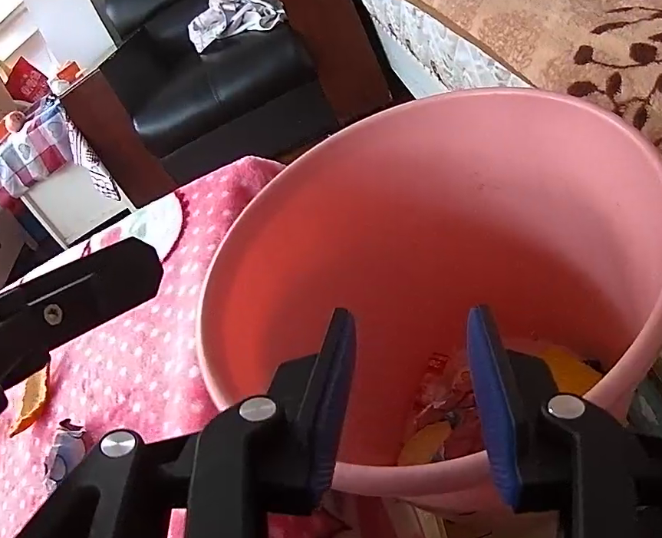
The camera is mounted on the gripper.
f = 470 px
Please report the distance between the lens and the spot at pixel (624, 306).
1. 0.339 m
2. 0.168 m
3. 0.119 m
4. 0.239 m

4.

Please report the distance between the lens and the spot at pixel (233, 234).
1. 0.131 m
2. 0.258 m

2.

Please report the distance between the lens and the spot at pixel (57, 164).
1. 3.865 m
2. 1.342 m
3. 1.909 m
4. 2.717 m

2.

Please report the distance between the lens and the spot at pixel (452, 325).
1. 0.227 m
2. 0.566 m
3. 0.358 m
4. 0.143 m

3.

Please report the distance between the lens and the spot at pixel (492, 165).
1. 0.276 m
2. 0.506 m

1.

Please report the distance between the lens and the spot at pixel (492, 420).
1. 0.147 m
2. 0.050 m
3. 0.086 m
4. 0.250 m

3.

